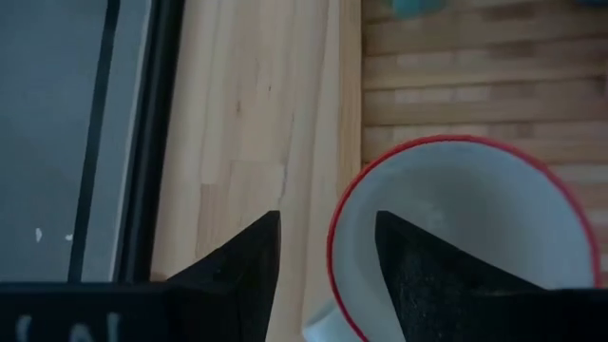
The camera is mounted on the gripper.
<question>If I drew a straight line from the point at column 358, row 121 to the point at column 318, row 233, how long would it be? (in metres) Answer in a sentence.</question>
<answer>The estimated distance from the point at column 318, row 233 to the point at column 358, row 121 is 0.09 metres.</answer>
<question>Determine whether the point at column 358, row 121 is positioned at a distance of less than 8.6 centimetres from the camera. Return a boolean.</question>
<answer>false</answer>
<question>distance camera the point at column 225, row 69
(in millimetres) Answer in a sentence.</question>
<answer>The range from the camera to the point at column 225, row 69 is 257 millimetres.</answer>
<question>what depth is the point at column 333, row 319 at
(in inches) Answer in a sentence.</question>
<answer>Along the camera's viewing axis, the point at column 333, row 319 is 5 inches out.</answer>
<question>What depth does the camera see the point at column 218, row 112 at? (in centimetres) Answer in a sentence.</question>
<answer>The distance from the camera to the point at column 218, row 112 is 26 centimetres.</answer>
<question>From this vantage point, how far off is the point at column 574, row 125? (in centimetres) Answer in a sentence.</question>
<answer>From the viewpoint of this photo, the point at column 574, row 125 is 19 centimetres away.</answer>
